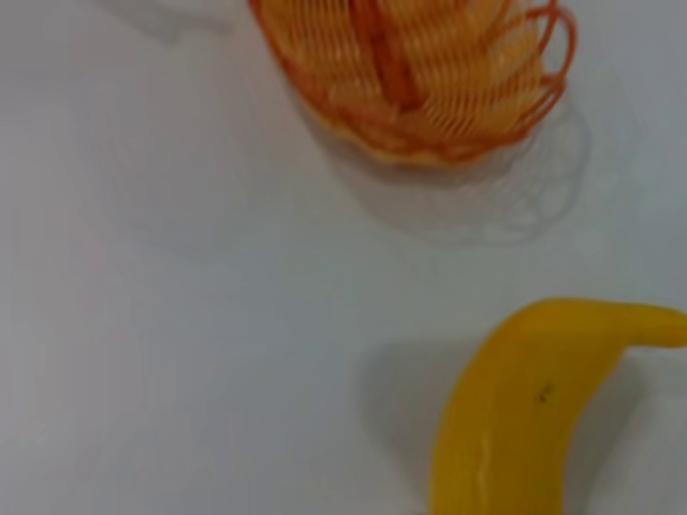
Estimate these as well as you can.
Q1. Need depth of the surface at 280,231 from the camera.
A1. 26.0 centimeters

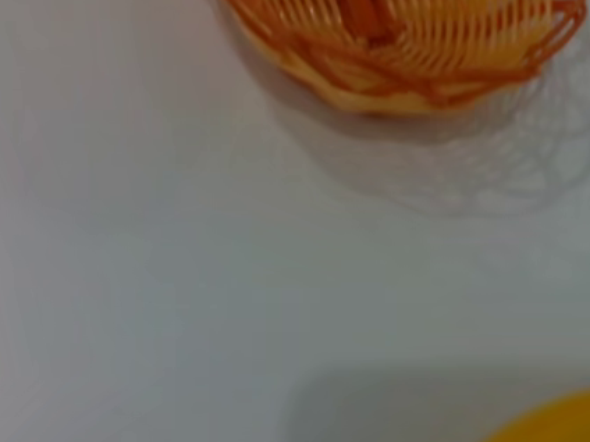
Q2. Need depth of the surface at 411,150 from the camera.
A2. 27.5 centimeters

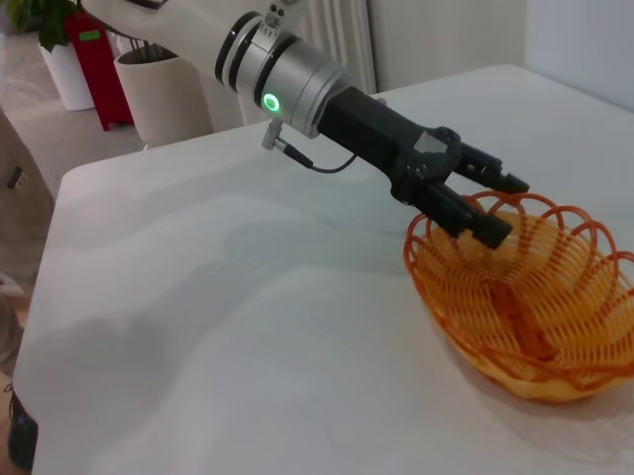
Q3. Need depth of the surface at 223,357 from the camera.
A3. 39.6 centimeters

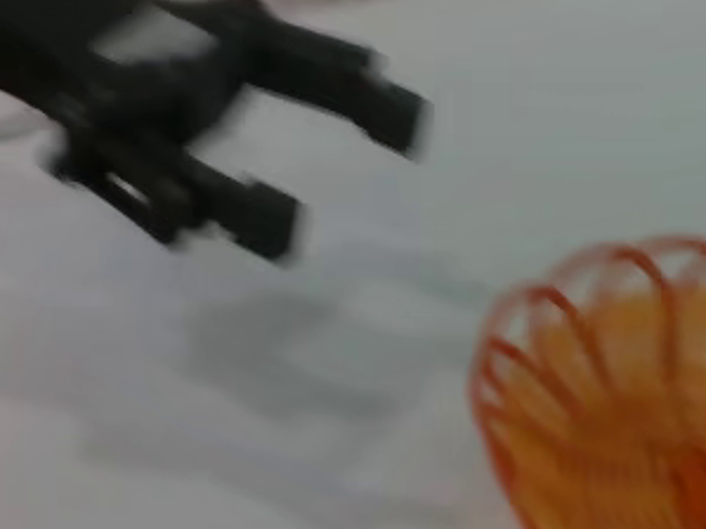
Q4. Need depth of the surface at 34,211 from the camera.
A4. 61.4 centimeters

